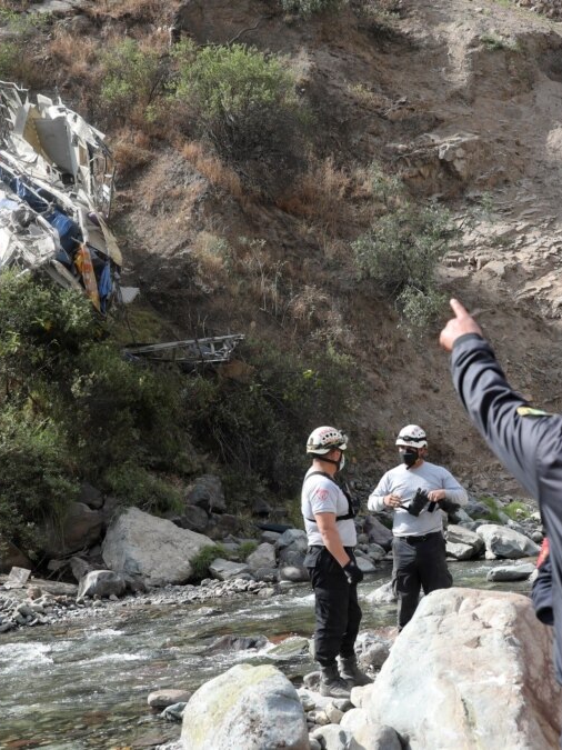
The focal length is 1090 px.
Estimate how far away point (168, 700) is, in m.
7.35
